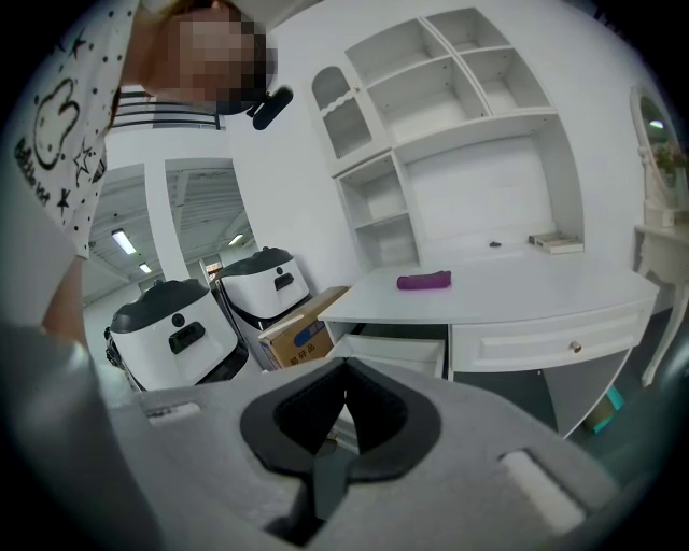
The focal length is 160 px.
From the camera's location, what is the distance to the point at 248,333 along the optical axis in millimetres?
902

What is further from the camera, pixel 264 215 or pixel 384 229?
pixel 264 215

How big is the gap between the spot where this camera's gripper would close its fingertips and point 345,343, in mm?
484

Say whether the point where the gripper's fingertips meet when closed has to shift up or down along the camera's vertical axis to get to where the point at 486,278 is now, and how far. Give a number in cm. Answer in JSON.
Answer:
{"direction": "up", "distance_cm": 4.9}

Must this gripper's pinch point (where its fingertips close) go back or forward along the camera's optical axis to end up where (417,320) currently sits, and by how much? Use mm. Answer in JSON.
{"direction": "forward", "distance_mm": 240}

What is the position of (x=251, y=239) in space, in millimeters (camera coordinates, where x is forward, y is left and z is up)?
(4876, 3163, 1243)

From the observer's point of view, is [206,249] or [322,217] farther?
[206,249]

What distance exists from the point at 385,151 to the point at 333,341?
2.406 ft

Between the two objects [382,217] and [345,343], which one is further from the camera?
[382,217]

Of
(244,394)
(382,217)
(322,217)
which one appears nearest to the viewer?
(244,394)

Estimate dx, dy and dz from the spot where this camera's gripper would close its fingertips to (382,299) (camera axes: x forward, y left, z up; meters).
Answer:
(0.389, -0.118, -0.018)

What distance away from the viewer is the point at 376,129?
19.32 inches

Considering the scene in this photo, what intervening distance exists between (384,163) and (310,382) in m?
0.771

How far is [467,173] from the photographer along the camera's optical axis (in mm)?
572

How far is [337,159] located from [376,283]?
0.559m

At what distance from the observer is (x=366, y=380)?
81mm

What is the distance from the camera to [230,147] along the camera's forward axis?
1.336 meters

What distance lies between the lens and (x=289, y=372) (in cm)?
8.2

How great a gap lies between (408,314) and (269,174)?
1.472 metres

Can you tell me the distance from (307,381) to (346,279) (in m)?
1.051

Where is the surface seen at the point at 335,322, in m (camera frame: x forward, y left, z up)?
(0.564, 0.041, -0.161)

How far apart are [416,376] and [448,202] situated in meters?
0.846

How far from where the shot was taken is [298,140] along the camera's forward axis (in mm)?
911

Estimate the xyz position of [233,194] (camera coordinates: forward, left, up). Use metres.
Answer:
(2.453, 2.097, 1.526)

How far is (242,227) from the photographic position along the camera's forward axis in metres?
4.254

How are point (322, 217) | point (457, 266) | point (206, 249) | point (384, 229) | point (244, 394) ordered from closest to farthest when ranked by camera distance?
point (244, 394), point (457, 266), point (384, 229), point (322, 217), point (206, 249)

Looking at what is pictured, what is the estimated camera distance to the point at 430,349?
0.408 m
